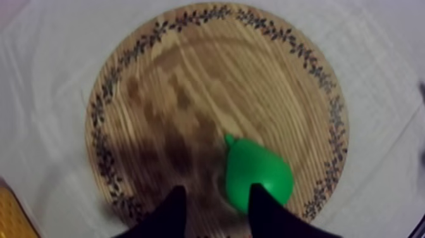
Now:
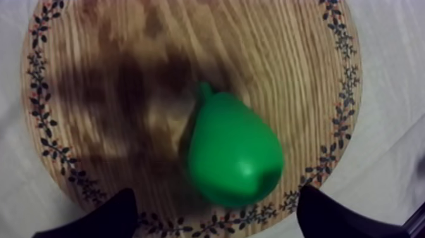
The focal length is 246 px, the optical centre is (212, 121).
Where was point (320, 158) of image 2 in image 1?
[326, 172]
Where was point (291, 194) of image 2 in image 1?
[310, 204]
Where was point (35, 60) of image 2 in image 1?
[98, 135]
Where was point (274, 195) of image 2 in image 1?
[296, 207]
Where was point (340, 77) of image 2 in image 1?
[327, 107]
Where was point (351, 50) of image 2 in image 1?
[331, 85]
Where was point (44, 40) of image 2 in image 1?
[102, 120]
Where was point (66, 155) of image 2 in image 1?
[132, 202]
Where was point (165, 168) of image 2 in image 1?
[209, 201]
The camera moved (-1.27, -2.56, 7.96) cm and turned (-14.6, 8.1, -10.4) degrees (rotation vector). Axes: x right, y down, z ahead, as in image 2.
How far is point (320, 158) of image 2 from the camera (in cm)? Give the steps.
Match in image 1: (326, 172)
Lens distortion: too large to triangulate
Depth ≈ 21.6 cm
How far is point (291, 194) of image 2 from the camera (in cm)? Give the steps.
Match in image 1: (310, 204)
Lens distortion: too large to triangulate
Depth ≈ 21.9 cm
